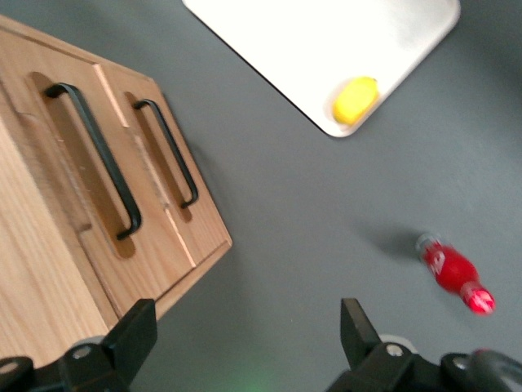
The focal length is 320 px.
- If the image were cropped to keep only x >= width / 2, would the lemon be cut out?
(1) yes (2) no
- 2
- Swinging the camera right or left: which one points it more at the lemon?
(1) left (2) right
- 2
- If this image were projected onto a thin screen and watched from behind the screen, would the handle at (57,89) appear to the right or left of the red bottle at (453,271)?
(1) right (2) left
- 1
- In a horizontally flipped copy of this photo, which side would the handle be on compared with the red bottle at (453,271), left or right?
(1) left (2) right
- 2
